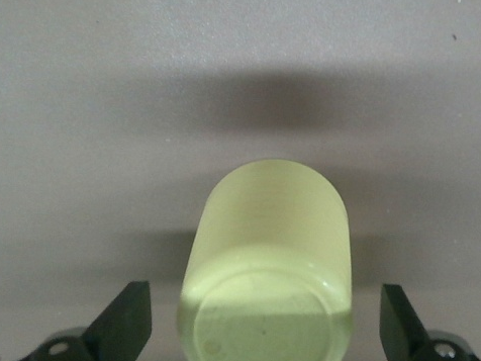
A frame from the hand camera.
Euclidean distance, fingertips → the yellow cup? about 4.5 centimetres
